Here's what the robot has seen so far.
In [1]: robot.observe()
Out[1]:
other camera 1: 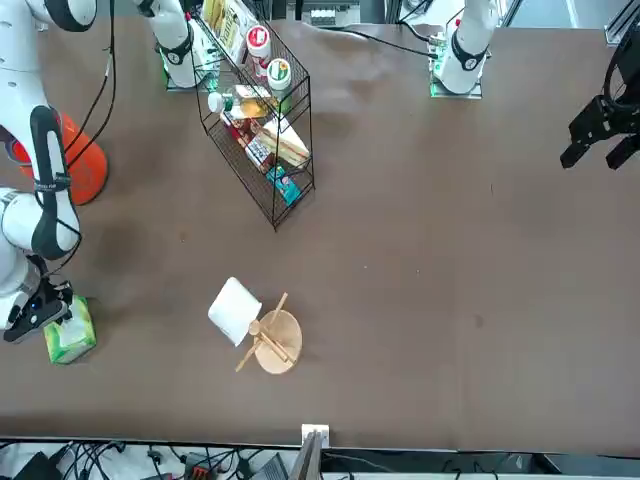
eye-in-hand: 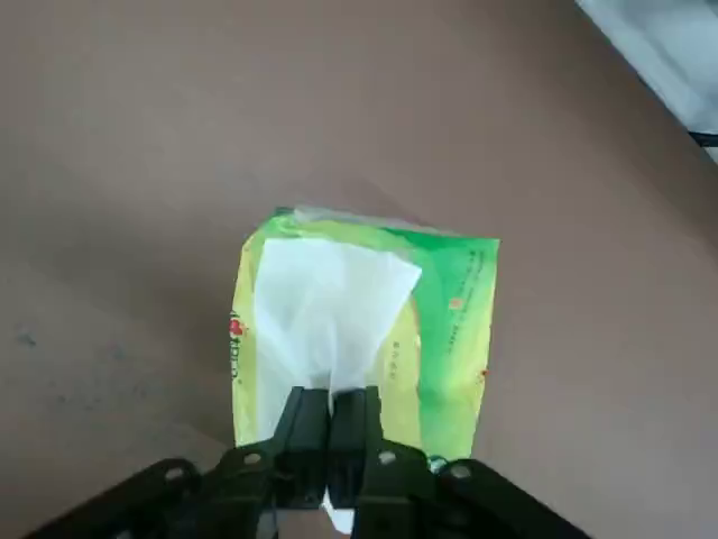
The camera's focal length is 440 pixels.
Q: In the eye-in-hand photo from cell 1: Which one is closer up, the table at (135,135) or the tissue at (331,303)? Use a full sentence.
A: From the camera's viewpoint, the closer of the table at (135,135) and the tissue at (331,303) is the tissue.
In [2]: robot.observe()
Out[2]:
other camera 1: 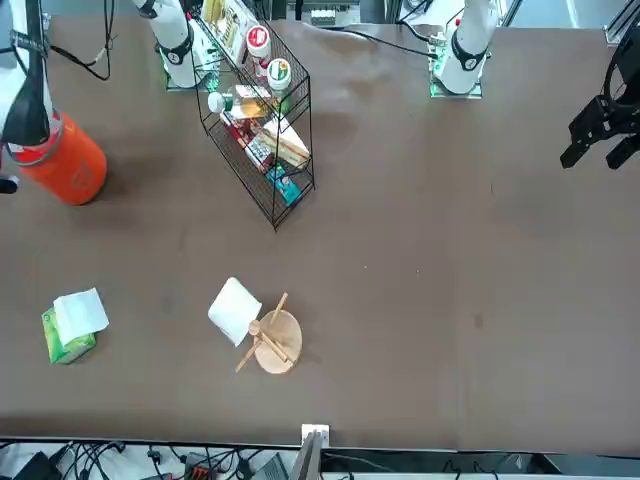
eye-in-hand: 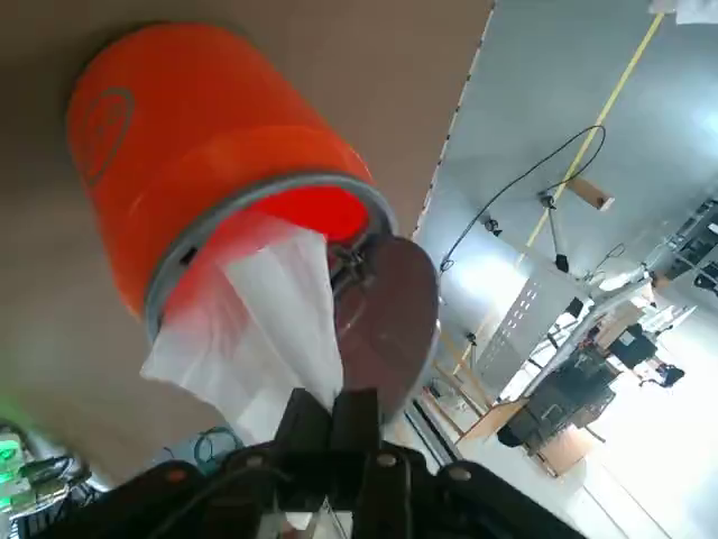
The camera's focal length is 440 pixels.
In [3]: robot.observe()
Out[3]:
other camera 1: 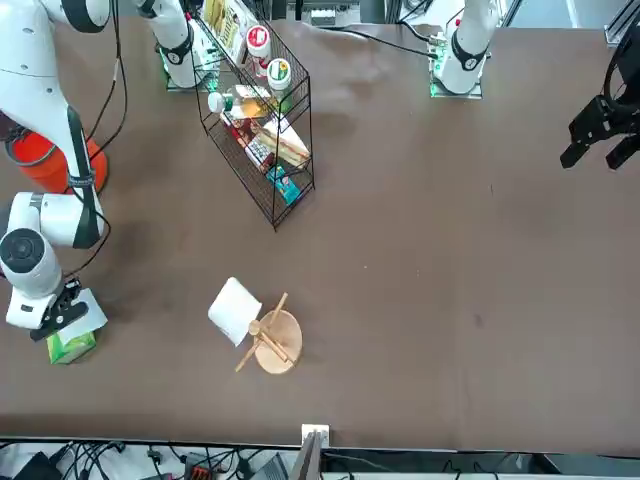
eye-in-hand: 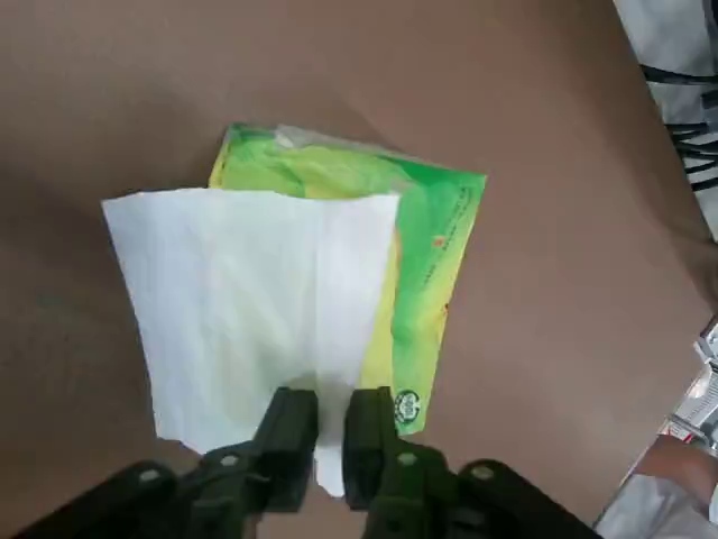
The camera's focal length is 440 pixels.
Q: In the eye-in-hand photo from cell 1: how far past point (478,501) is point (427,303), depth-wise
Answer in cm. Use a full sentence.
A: How much farther point (427,303) is than point (478,501) from the camera: 10 cm.
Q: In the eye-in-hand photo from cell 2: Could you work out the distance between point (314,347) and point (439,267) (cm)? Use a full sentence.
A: In the real scene, point (314,347) and point (439,267) are separated by 230 cm, point to point.
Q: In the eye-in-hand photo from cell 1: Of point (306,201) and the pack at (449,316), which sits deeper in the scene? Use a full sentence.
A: Out of point (306,201) and the pack at (449,316), the one further from the camera is point (306,201).
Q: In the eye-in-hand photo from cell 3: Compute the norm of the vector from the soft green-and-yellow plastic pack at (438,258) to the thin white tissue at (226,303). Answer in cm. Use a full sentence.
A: Measured point to point, the soft green-and-yellow plastic pack at (438,258) and the thin white tissue at (226,303) are 9 cm apart.
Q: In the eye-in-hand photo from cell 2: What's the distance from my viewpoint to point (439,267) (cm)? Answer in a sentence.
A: The distance between the camera and point (439,267) comes out to 240 cm.
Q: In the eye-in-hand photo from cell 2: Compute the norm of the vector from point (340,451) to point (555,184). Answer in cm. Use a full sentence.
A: A string stretched from point (340,451) to point (555,184) would measure 266 cm.
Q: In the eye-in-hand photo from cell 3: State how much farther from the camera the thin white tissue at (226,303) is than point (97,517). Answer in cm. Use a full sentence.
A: The depth of the thin white tissue at (226,303) exceeds that of point (97,517) by 7 cm.
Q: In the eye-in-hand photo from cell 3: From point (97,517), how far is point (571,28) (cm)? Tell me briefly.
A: The distance of point (97,517) from point (571,28) is about 30 cm.
